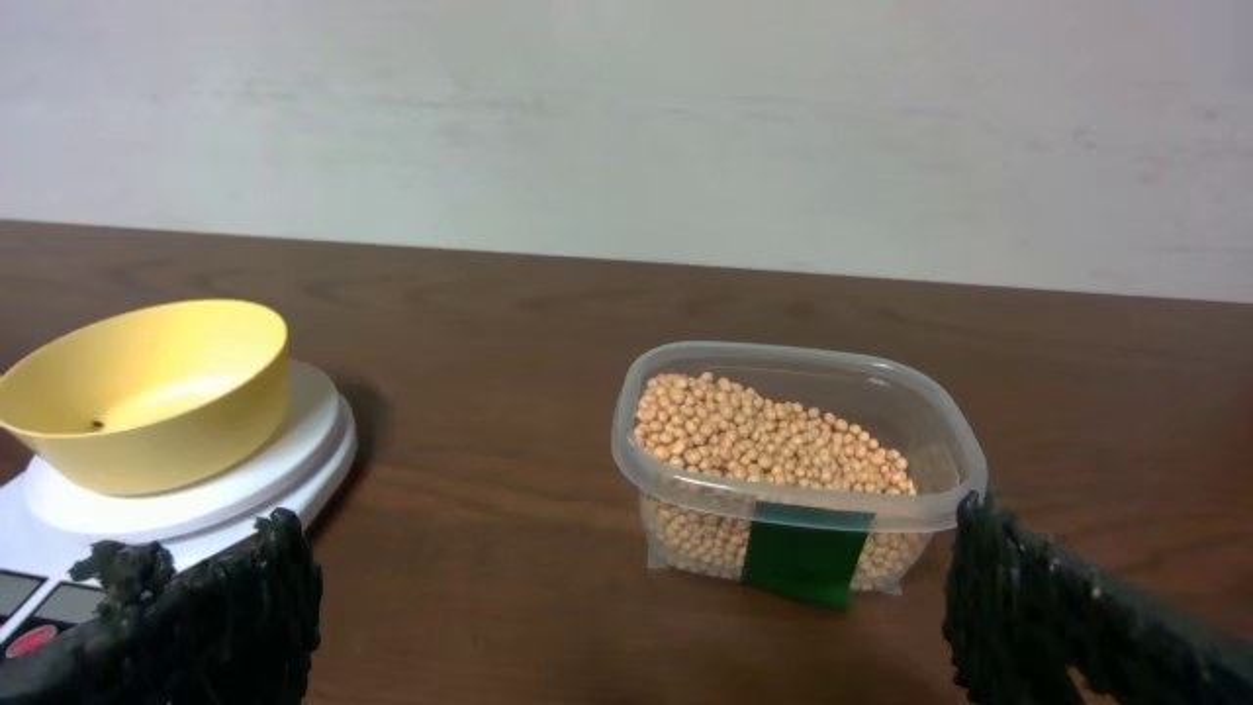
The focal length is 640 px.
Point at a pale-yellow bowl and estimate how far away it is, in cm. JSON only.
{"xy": [145, 400], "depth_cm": 32.2}
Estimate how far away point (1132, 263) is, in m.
0.56
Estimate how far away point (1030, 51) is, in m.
0.49
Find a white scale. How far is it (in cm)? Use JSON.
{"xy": [198, 517], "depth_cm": 27.1}
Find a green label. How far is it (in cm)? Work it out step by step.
Pixel: (797, 557)
Opposite edges: (751, 535), (855, 562)
Span in the image = sqrt((855 - 751)^2 + (562 - 535)^2) = 107 px
Physical span: about 4.5 cm
Depth = focal length * physical span / span in the image = 640 * 4.5 / 107 = 26.9 cm
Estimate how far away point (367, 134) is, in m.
0.58
